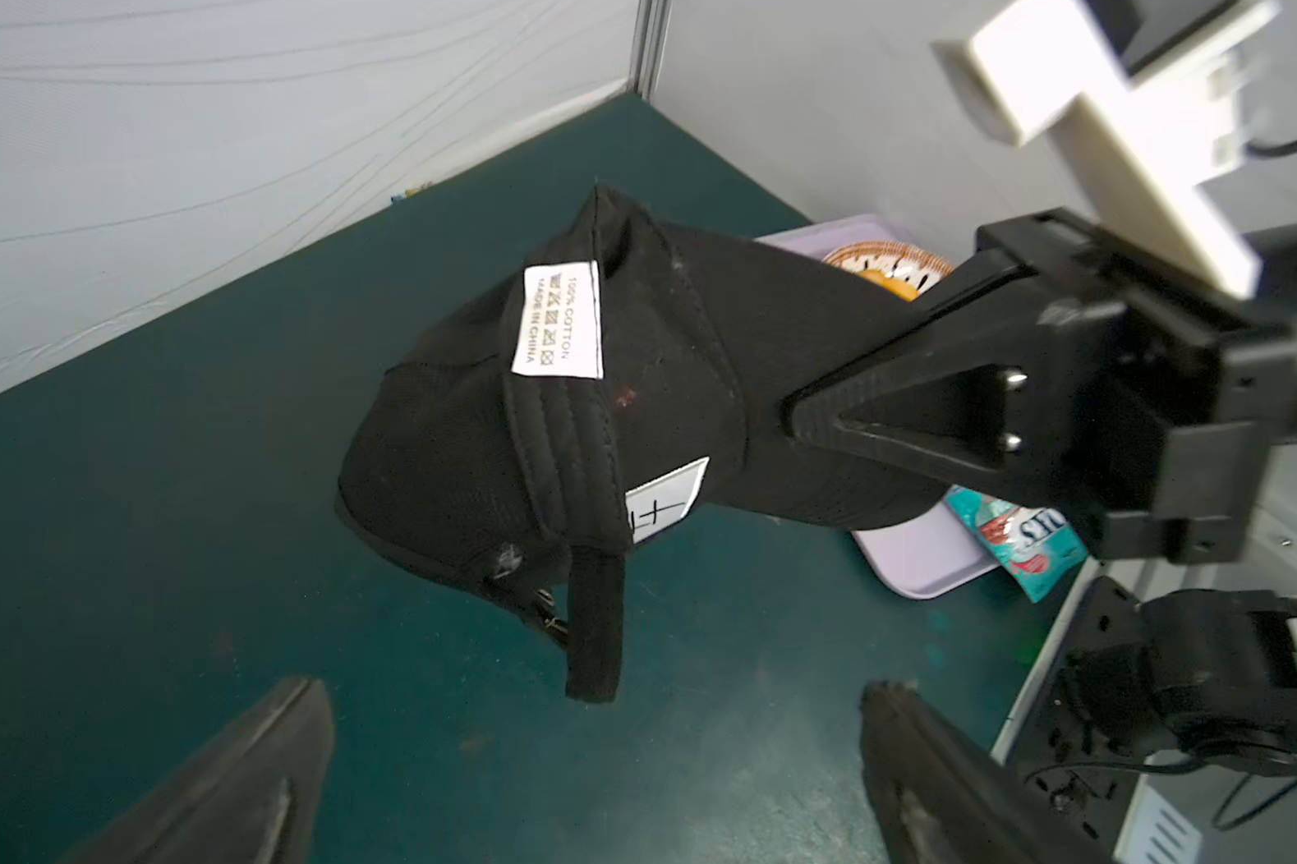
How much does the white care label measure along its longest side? ~30 mm
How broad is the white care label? ~21 mm
